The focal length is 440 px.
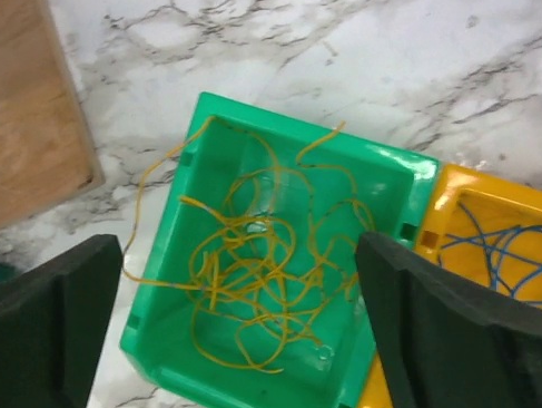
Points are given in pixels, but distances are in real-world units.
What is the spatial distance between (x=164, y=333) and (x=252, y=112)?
140 mm

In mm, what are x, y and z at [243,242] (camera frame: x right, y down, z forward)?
(-18, 25, 287)

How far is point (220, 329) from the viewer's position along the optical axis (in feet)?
0.972

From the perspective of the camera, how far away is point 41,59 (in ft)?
1.027

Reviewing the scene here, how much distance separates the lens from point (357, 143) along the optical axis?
0.204 m

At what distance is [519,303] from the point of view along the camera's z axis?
0.087 metres

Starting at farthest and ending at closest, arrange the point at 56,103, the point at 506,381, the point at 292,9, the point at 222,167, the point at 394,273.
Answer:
the point at 56,103, the point at 292,9, the point at 222,167, the point at 394,273, the point at 506,381

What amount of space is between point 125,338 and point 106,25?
0.227 metres

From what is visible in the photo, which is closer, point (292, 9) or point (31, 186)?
point (292, 9)

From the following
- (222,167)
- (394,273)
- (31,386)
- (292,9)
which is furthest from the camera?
(292,9)

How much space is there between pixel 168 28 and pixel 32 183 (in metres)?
0.152

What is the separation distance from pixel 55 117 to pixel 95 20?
0.261 feet

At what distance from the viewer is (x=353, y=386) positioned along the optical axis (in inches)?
8.20

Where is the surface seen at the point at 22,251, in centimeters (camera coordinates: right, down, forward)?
(-19.4, 3.7, 33.3)

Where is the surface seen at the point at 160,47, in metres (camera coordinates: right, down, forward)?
(-0.080, -0.113, 0.307)

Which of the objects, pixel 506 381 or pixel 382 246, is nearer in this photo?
pixel 506 381

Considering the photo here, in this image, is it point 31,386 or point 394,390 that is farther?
point 394,390

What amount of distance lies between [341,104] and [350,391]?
0.169 meters

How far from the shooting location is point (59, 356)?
0.102 m

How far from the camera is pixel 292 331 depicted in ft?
0.938

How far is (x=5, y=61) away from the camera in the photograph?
32.0 centimetres

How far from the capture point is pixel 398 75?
0.902ft

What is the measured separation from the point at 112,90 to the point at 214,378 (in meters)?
0.212
